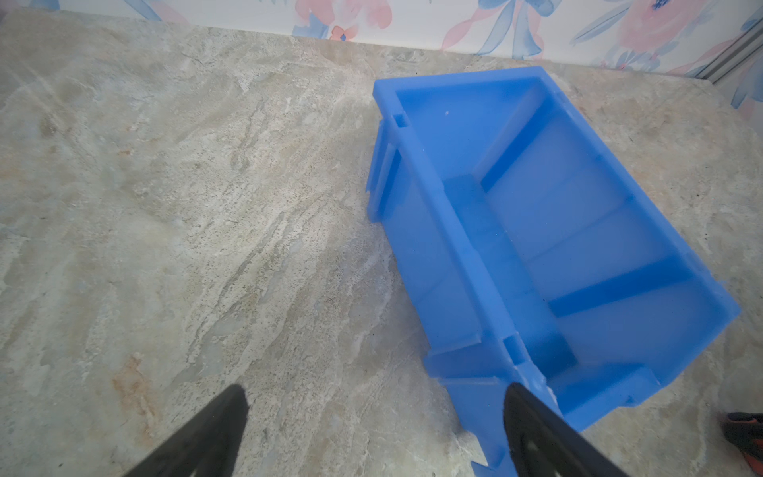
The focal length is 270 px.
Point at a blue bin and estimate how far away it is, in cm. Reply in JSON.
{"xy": [565, 297], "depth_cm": 23.9}
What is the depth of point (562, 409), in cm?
17.6
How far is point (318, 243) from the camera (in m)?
0.245
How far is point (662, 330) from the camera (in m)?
0.179
